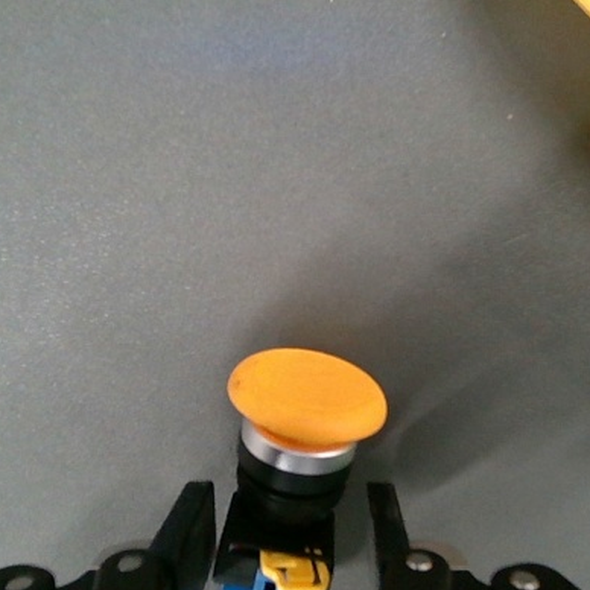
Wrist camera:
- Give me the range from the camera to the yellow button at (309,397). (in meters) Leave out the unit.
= 0.137
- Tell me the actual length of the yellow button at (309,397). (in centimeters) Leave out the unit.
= 3.8
